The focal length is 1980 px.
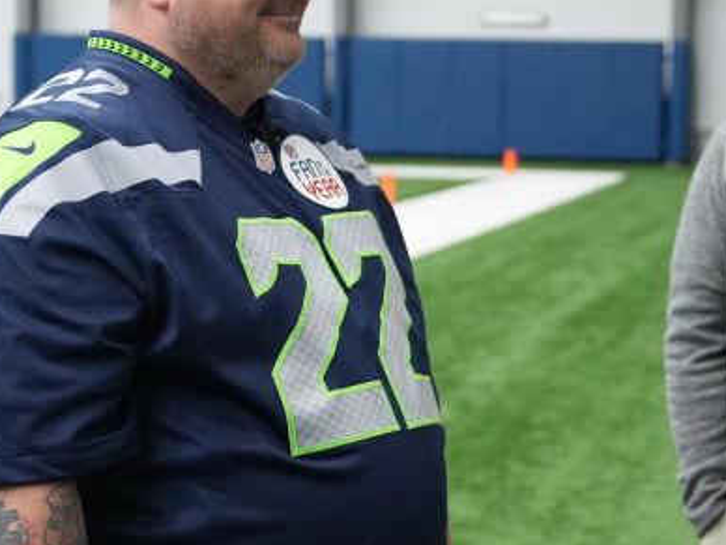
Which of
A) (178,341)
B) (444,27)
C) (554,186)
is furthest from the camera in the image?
(444,27)

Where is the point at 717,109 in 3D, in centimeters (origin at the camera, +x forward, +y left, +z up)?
(2169, -388, 177)

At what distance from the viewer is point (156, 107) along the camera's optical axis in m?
2.09

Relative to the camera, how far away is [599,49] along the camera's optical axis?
21.6 metres

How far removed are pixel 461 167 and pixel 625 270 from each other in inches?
371

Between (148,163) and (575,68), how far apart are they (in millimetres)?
19950

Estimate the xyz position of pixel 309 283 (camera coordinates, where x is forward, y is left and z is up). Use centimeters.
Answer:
(207, 6, -1)

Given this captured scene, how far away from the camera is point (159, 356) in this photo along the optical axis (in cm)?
201

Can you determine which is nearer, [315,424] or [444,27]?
[315,424]

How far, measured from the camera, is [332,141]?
2.36 m

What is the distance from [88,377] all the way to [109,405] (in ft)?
0.14

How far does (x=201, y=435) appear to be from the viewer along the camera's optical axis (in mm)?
2034

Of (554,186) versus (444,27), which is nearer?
(554,186)

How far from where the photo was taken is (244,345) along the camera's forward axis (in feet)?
6.60

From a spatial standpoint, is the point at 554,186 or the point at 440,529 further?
the point at 554,186

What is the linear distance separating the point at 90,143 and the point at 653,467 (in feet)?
16.7

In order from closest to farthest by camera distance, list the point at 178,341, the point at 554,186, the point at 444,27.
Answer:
the point at 178,341 → the point at 554,186 → the point at 444,27

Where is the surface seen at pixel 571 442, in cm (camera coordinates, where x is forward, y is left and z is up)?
(721, -76, -62)

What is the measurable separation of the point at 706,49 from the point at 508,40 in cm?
217

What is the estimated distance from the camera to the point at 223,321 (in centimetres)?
200

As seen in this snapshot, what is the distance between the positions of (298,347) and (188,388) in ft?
0.40

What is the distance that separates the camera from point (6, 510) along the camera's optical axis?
1981 millimetres

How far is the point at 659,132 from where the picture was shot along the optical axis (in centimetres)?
2170
